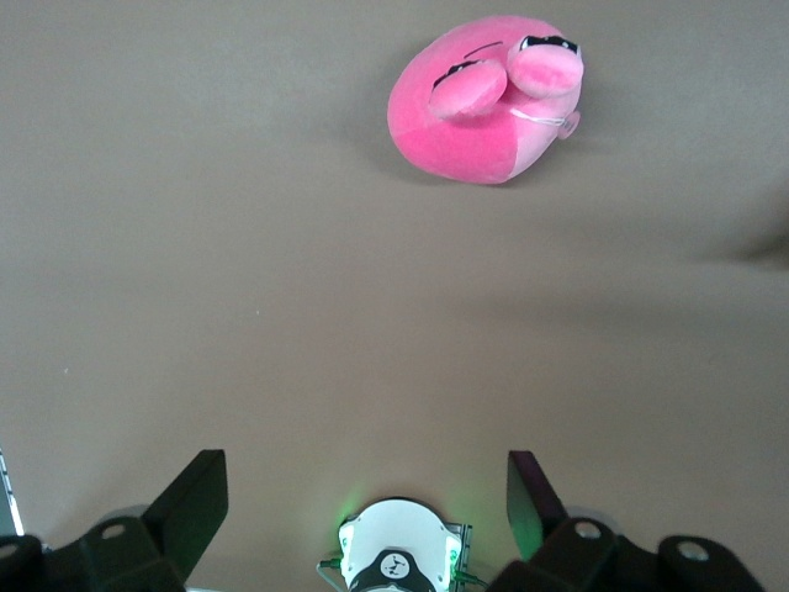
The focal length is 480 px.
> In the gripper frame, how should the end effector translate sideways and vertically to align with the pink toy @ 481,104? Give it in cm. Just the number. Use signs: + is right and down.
7.1, -18.9
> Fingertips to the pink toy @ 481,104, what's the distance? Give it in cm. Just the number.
28.3
